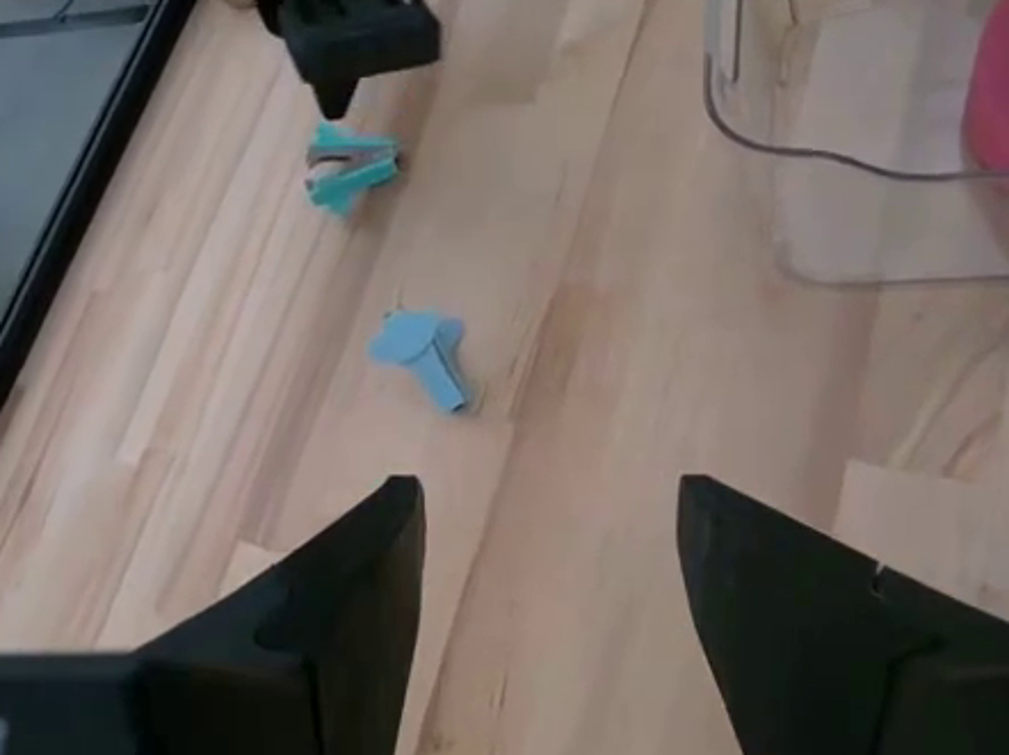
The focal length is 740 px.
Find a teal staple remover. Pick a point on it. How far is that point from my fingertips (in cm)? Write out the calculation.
Where the fingertips would meet: pixel (558, 515), depth ≈ 11.0 cm
Teal staple remover: pixel (350, 160), depth ≈ 43.6 cm
Ahead = object depth − fingertip depth = 43.6 − 11.0 = 32.6 cm
Right of the fingertips ≈ -9.3 cm
Down from the fingertips ≈ -15.2 cm
Straight-line distance = √(ahead² + right² + down²) = √(32.6² + (-9.3)² + (-15.2)²) = 37.2 cm
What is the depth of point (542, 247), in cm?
37.2
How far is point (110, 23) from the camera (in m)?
2.596
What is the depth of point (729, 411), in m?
0.306
